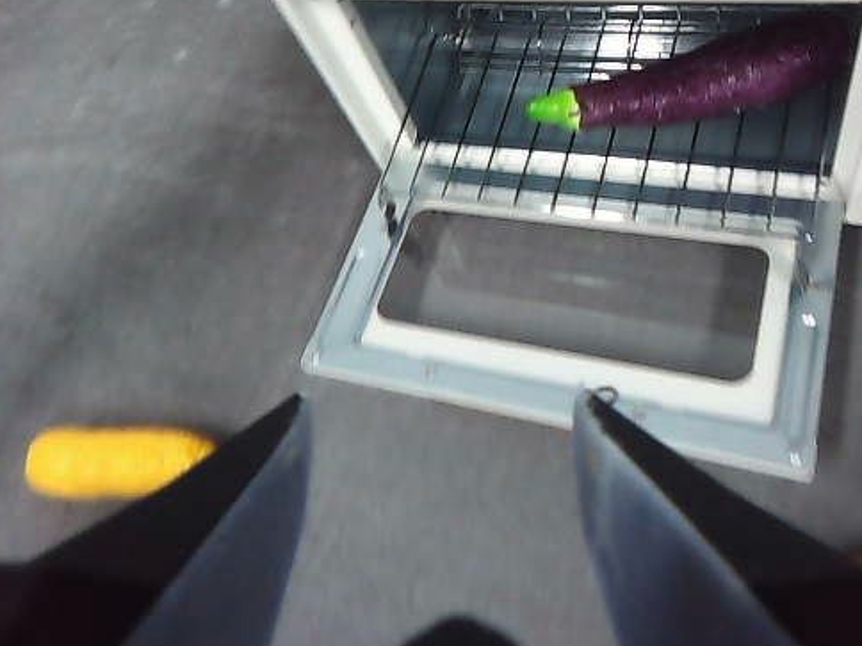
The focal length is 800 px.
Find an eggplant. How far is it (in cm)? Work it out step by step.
Position in the image: (702, 79)
Opposite edges: (685, 54), (704, 118)
Span in the image = sqrt((704 - 685)^2 + (118 - 54)^2) = 67 px
Physical span ≈ 3.5 cm
Depth = focal length * physical span / span in the image = 800 * 3.5 / 67 = 41.8 cm
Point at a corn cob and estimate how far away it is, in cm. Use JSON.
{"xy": [120, 460], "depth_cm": 49.6}
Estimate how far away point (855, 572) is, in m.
0.073
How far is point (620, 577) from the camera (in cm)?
10.8
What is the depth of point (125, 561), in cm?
7.8
